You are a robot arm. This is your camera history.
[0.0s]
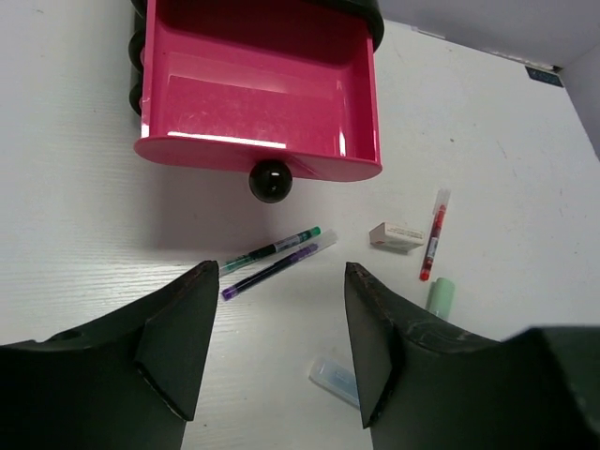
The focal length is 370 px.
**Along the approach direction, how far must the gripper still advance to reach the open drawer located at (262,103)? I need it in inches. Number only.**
6.9

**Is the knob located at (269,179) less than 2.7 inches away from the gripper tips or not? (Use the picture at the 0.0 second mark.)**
No.

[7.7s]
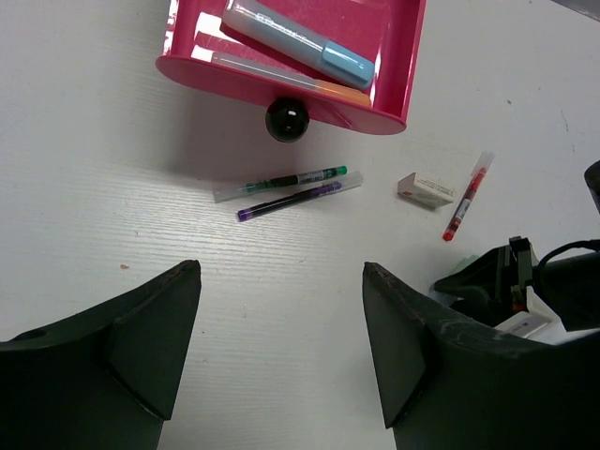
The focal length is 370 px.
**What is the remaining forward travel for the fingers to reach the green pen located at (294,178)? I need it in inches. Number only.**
7.4

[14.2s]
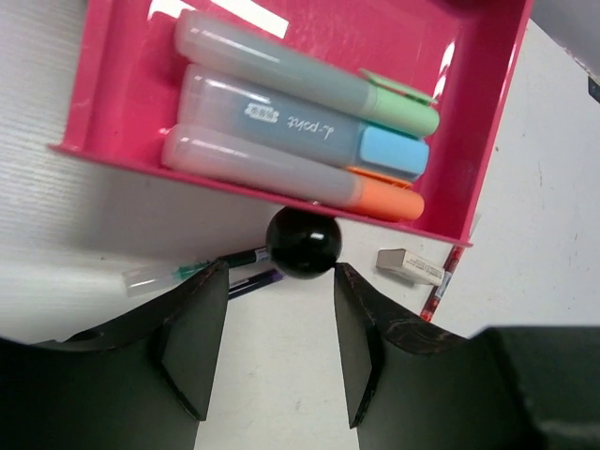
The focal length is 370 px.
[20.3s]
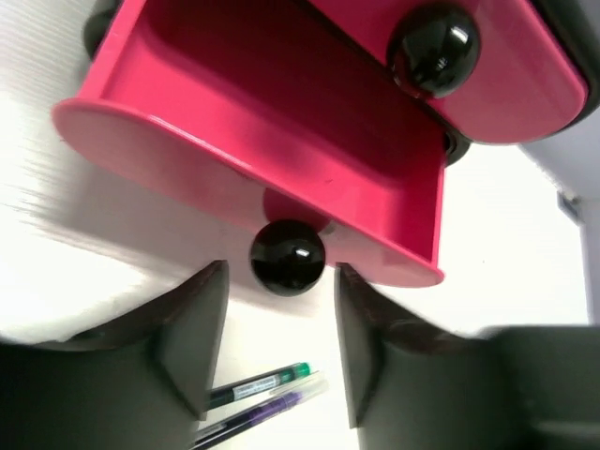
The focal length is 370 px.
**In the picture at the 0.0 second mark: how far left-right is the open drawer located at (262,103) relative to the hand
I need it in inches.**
0.8 left

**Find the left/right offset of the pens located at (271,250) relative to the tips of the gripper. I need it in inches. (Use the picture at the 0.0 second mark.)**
0.7 left

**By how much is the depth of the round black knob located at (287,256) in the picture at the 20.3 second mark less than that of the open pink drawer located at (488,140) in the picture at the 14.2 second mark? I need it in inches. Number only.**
1.2

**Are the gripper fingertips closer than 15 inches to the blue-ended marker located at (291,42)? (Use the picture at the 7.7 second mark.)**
Yes.

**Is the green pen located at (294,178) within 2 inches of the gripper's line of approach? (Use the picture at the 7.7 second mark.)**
No.

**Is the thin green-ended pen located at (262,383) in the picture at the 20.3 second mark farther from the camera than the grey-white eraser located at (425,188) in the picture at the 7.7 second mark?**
No.

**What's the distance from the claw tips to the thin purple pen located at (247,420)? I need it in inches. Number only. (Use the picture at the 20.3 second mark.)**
4.9

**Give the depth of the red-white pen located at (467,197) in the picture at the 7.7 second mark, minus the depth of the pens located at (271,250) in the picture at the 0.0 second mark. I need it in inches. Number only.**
2.7

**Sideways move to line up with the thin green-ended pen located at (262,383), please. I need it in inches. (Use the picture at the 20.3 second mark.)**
0.5 left

